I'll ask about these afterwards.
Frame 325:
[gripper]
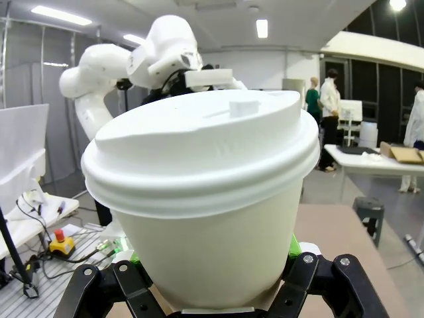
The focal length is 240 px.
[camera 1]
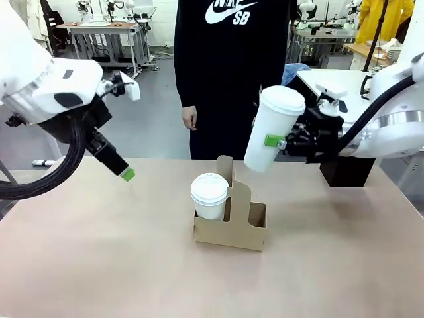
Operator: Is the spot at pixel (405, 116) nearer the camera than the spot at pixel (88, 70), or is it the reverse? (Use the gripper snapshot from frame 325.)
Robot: The spot at pixel (88, 70).
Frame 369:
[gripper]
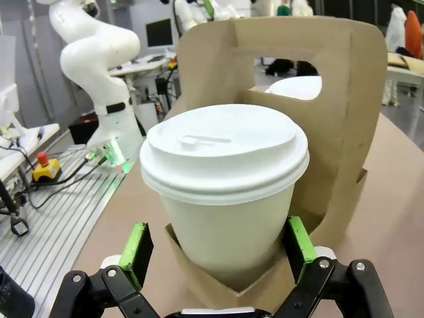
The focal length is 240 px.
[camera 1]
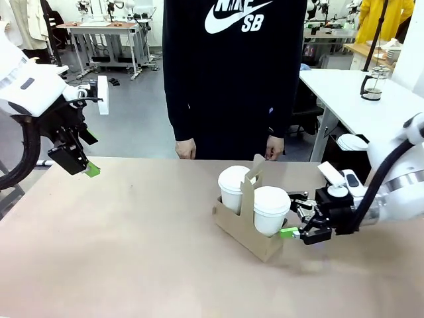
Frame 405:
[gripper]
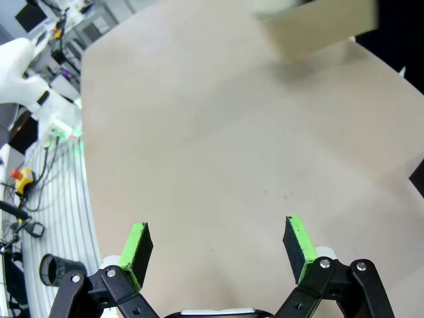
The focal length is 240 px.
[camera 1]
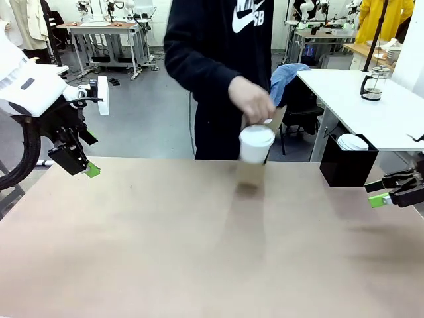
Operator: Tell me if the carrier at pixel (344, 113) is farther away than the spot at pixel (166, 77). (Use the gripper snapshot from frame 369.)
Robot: No.
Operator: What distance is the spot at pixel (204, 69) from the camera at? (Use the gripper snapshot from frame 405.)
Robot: 47 cm.
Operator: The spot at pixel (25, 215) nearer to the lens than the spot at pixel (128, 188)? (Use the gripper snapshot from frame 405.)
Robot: No.
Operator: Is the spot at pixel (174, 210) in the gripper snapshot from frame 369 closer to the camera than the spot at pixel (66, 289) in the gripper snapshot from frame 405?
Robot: No.
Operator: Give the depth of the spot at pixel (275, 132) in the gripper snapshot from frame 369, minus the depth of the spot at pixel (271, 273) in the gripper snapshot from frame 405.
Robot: -17 cm.
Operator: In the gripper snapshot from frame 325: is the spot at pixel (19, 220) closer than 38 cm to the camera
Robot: No.
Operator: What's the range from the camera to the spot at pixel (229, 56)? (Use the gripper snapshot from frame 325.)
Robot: 596 cm.
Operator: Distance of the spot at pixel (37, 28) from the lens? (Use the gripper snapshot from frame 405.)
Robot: 207 cm.
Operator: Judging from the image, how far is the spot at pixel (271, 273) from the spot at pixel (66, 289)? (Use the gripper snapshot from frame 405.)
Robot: 24 cm.
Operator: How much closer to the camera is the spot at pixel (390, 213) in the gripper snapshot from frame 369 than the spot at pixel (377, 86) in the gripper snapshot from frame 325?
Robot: 480 cm.
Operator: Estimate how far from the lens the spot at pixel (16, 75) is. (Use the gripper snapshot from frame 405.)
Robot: 53 cm.
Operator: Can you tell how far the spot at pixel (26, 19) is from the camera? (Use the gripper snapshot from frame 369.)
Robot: 250 cm.
